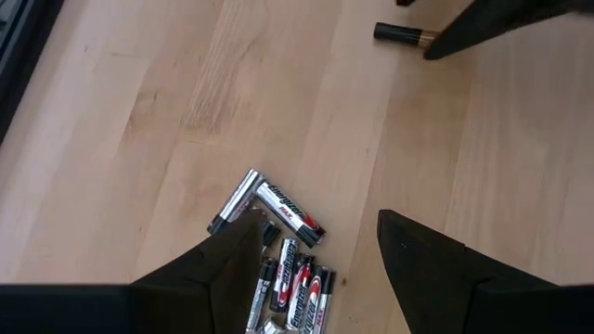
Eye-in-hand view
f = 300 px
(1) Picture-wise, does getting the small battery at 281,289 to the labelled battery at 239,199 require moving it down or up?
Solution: up
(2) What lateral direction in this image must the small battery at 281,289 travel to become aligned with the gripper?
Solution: right
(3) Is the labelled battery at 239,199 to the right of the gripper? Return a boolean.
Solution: false
